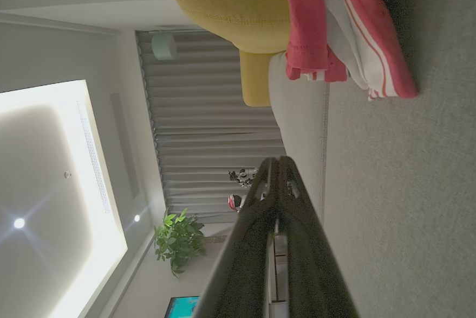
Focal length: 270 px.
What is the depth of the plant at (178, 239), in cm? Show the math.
Real size: about 69.0 cm
Edges: (157, 258), (198, 222)
Size in the image = sqrt((198 - 157)^2 + (258 - 222)^2) = 55 px
Depth = focal length * real size / size in the image = 270 * 69.0 / 55 = 338.7 cm
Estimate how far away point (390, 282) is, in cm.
23.6
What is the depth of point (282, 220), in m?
0.078
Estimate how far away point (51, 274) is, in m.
2.465
